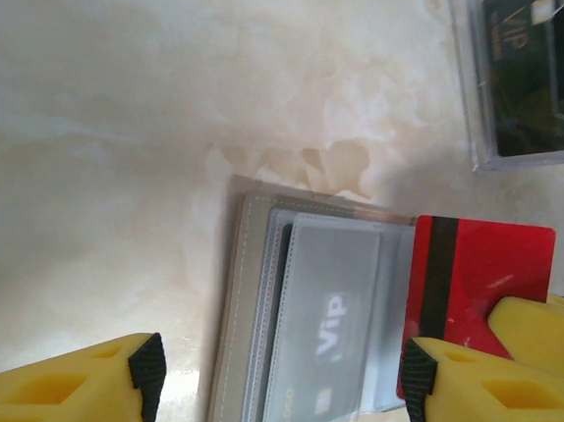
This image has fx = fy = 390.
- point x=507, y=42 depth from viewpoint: 0.21m
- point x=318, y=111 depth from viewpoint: 0.17m
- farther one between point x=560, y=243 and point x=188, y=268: point x=560, y=243
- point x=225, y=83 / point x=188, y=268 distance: 0.07m
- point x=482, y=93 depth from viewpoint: 0.23m
